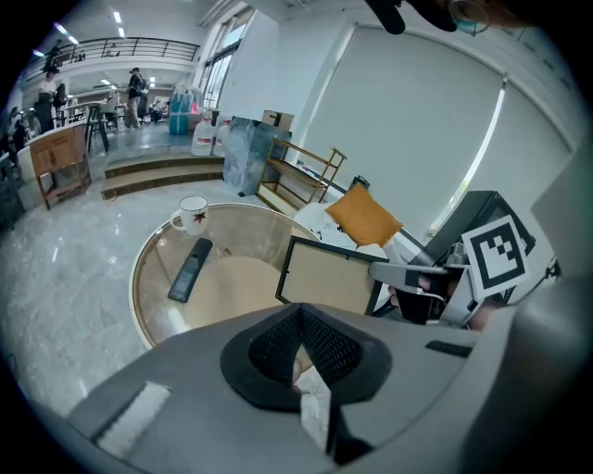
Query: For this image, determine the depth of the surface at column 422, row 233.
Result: 115.4 cm
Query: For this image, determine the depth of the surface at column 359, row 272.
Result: 20.7 cm
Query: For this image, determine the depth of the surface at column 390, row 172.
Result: 117.3 cm
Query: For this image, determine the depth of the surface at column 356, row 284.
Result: 20.7 cm
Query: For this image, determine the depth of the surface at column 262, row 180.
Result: 152.9 cm
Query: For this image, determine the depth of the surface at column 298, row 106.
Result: 127.1 cm
